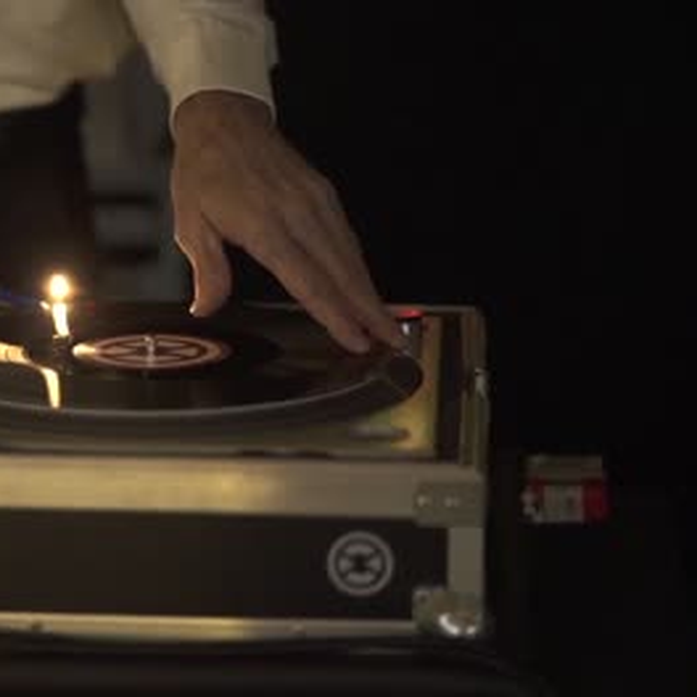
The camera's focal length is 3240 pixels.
- Estimate the true distance between the vinyl record @ (149, 368) and the shirt cuff @ (217, 62). Give it in feet.
- 1.0ft
- please estimate depth for the shirt cuff @ (217, 62)
Give it in feet.
- 7.0ft
- Could you check which is nearer to the camera, point (434, 64) or point (35, 492)?
- point (35, 492)
- What's the length of the vector from point (69, 349) to point (35, 492), in feet?
- 0.7ft
- What's the depth of point (542, 273) in this frame, in feet?
- 9.2ft
- How far into the scene is the vinyl record @ (149, 368), counting from the camera, in feet?
- 6.2ft
- What is the Euclidean distance between point (434, 64) and point (542, 273), in feet?
- 0.7ft
